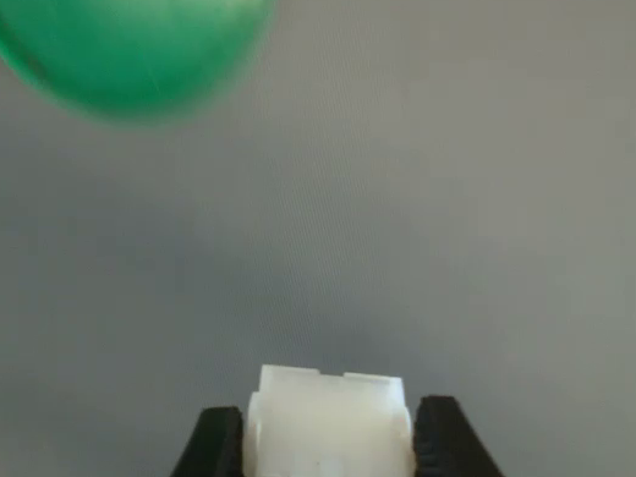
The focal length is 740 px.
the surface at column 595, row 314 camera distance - 0.25 metres
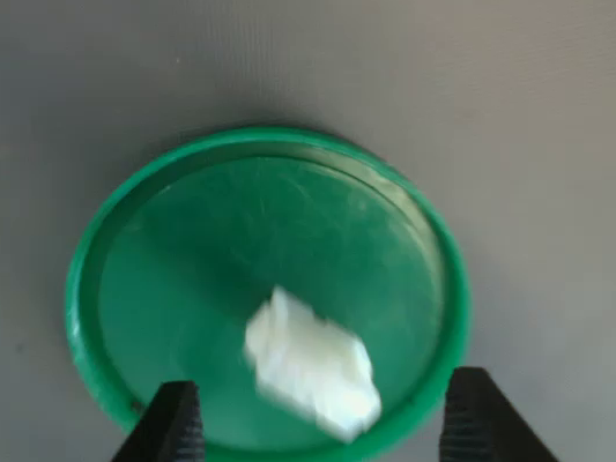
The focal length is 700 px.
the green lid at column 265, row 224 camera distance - 0.15 metres
